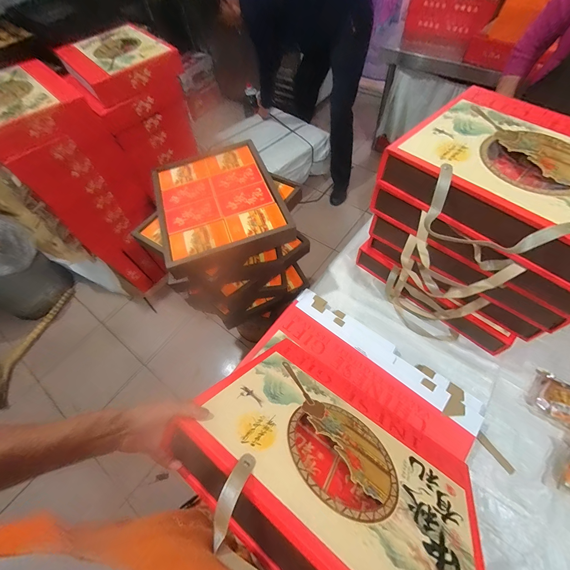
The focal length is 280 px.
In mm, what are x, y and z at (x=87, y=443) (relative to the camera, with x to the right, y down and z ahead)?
(-239, 191, 333)

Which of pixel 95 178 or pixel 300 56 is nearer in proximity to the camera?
pixel 95 178

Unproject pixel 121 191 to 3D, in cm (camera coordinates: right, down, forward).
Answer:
(-75.0, -42.9, 126.4)

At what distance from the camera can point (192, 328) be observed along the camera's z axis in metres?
1.632

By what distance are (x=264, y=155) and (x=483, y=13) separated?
1.539 m

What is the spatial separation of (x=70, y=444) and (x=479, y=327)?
892mm

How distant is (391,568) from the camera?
0.328 m

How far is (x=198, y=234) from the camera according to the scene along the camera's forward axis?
75.0 centimetres

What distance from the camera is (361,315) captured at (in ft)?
2.782

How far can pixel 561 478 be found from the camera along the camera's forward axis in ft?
1.955

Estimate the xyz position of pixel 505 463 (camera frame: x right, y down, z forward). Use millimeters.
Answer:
(493, 399, 615)

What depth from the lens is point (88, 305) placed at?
5.720 feet

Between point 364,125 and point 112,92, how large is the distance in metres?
1.863

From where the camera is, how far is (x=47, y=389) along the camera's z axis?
61.50 inches

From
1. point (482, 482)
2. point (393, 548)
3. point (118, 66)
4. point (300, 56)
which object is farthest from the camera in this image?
point (300, 56)

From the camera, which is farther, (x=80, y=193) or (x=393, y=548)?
(x=80, y=193)

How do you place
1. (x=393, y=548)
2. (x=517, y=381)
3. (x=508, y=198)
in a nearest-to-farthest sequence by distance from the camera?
(x=393, y=548) < (x=508, y=198) < (x=517, y=381)

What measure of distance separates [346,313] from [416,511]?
50.1cm

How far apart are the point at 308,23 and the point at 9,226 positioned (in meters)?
2.212

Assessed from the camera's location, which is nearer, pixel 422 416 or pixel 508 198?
pixel 508 198

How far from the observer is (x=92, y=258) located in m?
1.583

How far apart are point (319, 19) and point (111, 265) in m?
2.027

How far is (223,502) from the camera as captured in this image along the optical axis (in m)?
0.318
